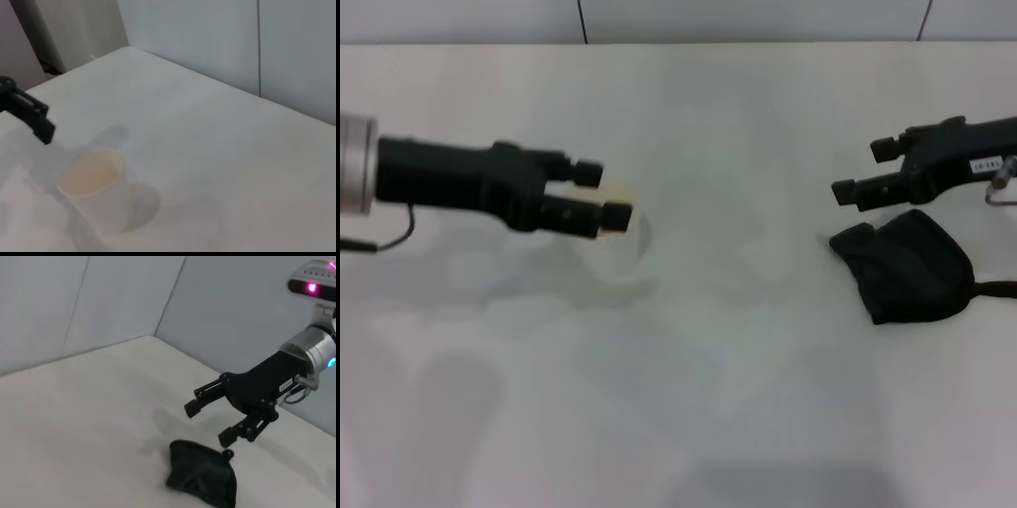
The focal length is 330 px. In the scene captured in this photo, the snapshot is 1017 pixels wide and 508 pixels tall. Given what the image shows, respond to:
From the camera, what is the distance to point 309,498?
0.548 meters

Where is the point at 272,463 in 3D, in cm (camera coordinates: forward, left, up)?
(59.6, -18.7, -14.5)

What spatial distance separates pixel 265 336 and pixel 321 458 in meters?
0.299

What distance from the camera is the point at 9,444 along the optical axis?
1.255 ft

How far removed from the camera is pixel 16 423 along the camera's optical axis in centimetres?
41.7

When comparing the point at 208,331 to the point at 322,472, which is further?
the point at 208,331

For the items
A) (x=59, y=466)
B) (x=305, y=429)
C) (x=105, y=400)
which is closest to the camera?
(x=59, y=466)

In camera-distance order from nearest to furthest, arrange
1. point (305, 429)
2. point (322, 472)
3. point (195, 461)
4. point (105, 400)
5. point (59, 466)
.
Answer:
1. point (59, 466)
2. point (195, 461)
3. point (105, 400)
4. point (322, 472)
5. point (305, 429)

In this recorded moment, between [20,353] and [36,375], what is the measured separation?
0.041m

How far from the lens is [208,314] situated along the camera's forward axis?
83.4cm

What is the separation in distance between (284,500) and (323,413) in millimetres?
373

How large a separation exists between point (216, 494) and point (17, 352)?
1.162 ft

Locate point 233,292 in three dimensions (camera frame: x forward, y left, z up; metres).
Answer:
(0.793, -0.155, 0.214)

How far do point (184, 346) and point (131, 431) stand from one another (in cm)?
43.5

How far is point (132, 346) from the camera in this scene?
2.594 feet

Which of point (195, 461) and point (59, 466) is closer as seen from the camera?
point (59, 466)

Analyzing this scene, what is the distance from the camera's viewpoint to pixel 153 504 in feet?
1.291

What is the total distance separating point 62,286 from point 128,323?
0.855ft

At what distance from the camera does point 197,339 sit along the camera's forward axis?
86.6cm

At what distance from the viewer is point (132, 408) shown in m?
0.556

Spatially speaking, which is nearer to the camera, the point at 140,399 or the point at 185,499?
the point at 185,499

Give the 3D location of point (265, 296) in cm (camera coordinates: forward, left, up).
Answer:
(76.8, -22.3, 19.8)

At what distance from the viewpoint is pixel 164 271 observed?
75.3cm
